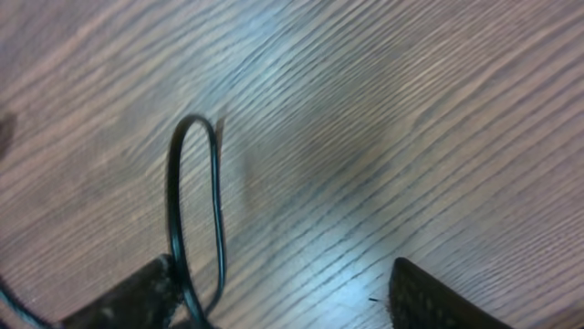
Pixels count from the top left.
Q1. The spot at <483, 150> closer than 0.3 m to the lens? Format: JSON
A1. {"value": true}

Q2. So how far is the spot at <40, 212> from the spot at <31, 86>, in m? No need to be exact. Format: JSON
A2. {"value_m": 0.09}

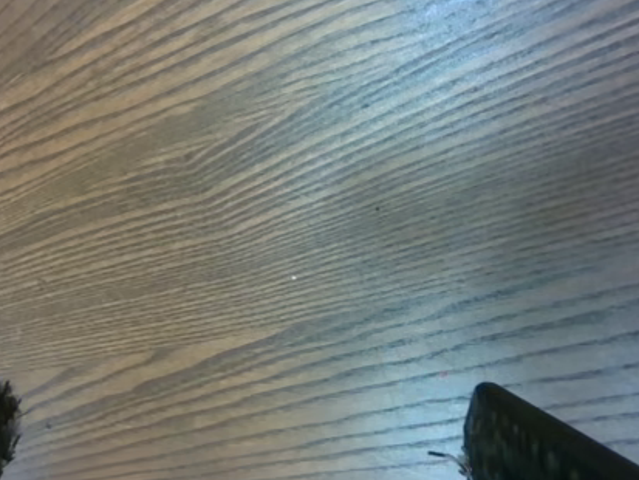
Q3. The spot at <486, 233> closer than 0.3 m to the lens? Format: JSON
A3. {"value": true}

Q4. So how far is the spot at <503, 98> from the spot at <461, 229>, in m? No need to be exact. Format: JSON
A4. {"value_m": 0.05}

